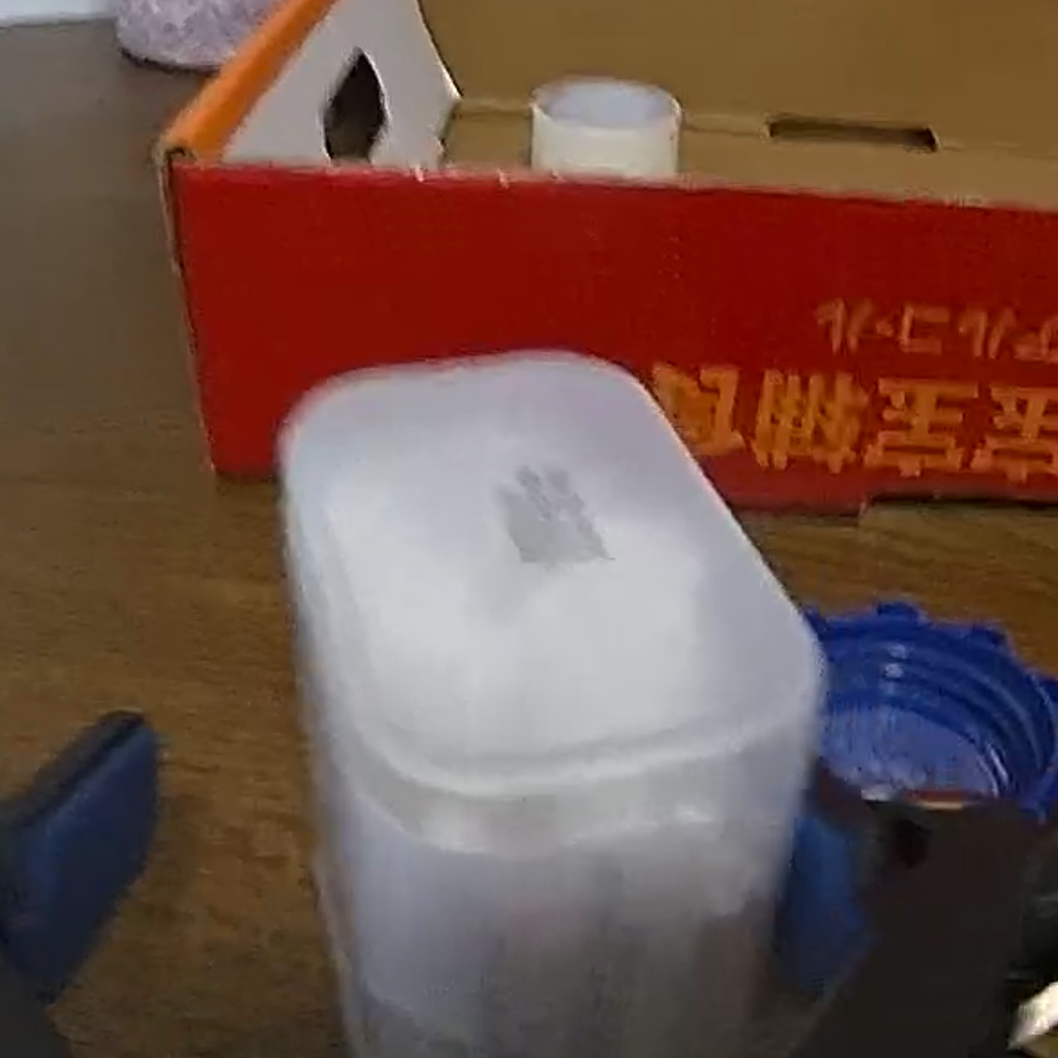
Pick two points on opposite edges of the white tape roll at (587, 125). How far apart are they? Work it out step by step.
Real size ≈ 4.2 cm
Edge pixels: (533, 123), (679, 131)
Size in pixels = √((679 - 533)² + (131 - 123)²) = 146 px
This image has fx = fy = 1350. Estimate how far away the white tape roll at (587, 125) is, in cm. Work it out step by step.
Depth = focal length × real size / size in pixels = 1350 × 4.2 / 146 = 38.8 cm
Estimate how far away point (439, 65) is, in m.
0.443
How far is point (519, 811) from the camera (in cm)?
9.7
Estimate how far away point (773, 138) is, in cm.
44.0
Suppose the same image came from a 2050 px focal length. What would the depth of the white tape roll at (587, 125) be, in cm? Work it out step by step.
Depth = focal length × real size / size in pixels = 2050 × 4.2 / 146 = 59.0 cm
